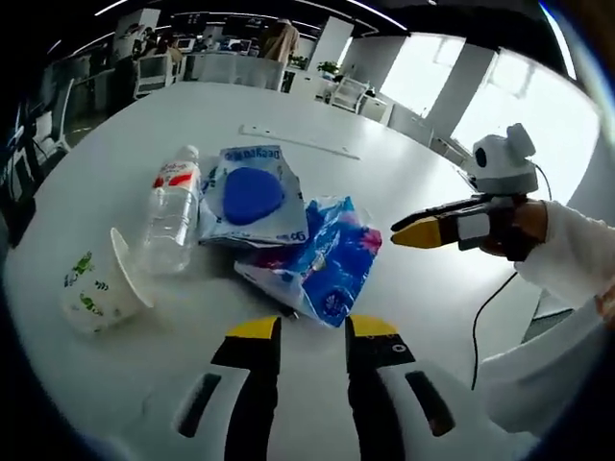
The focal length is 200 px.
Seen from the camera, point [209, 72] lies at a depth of 0.707 m.
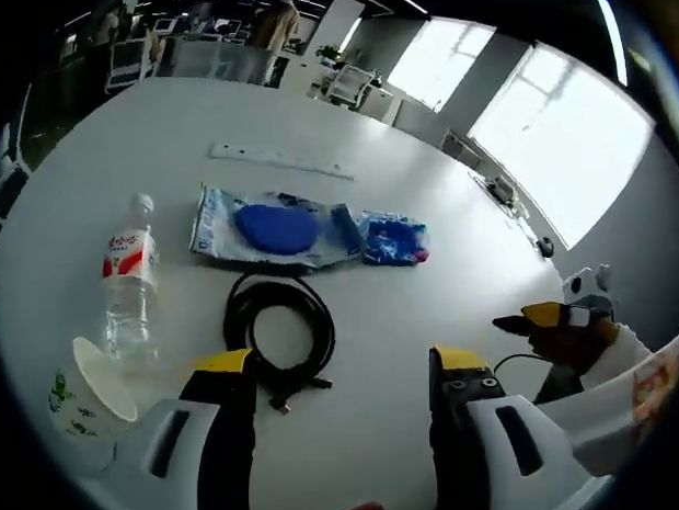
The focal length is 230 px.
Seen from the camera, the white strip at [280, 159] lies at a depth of 0.395 m.
